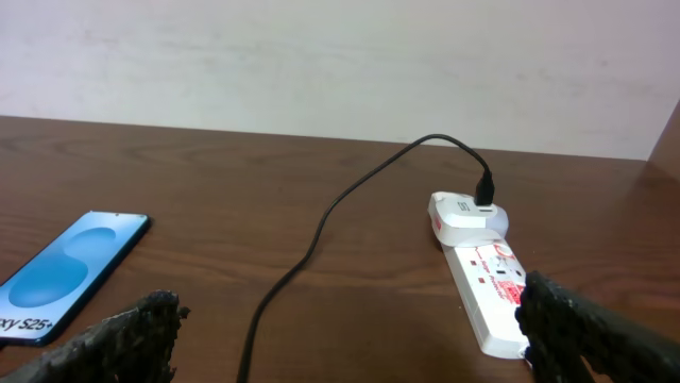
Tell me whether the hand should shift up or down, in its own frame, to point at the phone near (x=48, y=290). down
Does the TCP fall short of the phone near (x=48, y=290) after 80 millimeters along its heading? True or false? true
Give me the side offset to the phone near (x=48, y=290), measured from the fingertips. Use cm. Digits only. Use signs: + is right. -24
